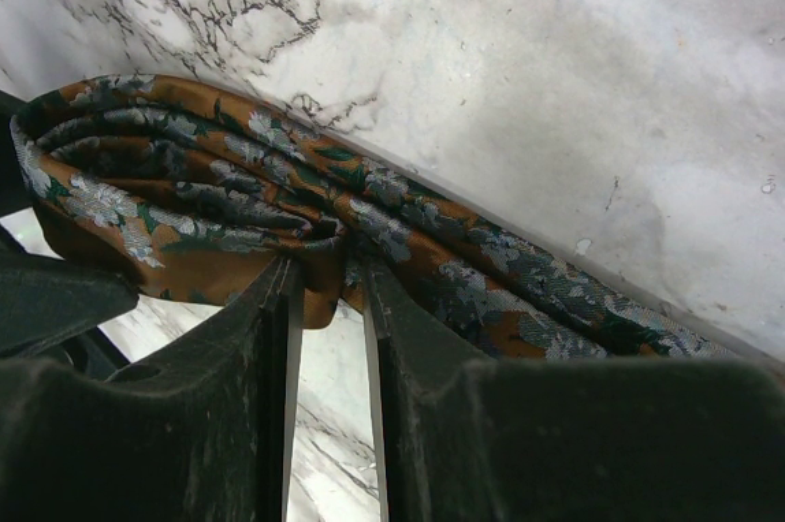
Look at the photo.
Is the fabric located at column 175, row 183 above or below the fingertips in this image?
above

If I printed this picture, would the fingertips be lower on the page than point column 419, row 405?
no

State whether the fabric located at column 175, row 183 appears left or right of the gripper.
left

